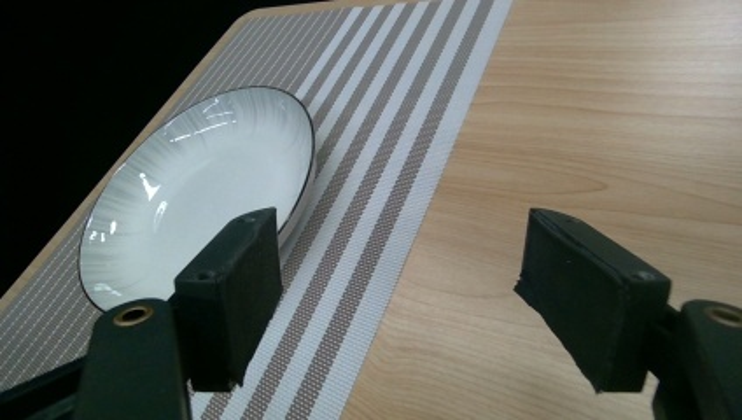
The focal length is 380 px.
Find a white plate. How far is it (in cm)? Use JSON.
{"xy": [196, 193], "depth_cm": 28.9}
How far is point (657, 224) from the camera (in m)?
0.167
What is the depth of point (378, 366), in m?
0.176
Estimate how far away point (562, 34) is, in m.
0.250
